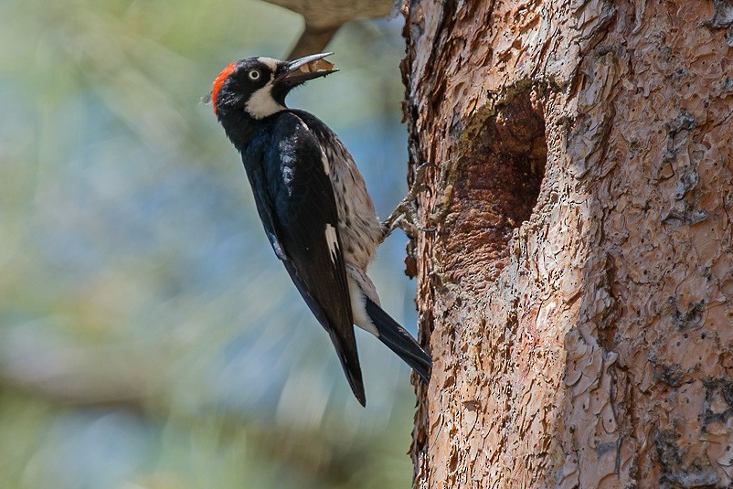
Give me the depth of the bird. A rough figure will do. Reply in plain English. Answer: 75 cm.
checking depth order, the spot at pixel (276, 470) or the spot at pixel (671, 245) nearer the camera? Reply in plain English. Answer: The closer one is the spot at pixel (671, 245).
What's the z-distance of the spot at pixel (718, 306) from the camera? A rough figure will do. Reply in plain English. Answer: Depth: 48 cm.
